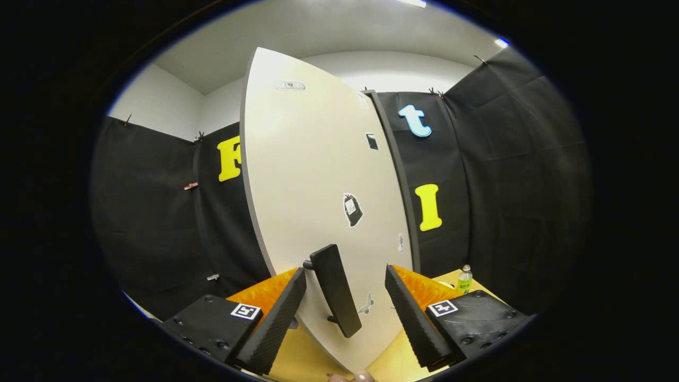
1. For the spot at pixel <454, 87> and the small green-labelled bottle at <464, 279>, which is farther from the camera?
As for the spot at pixel <454, 87> and the small green-labelled bottle at <464, 279>, the farther away is the spot at pixel <454, 87>.
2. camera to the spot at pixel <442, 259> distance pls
From where the picture was taken, the spot at pixel <442, 259> is about 93.3 centimeters away.
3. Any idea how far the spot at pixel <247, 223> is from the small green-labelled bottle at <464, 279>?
The estimated distance from the small green-labelled bottle at <464, 279> to the spot at pixel <247, 223> is 111.1 centimeters.
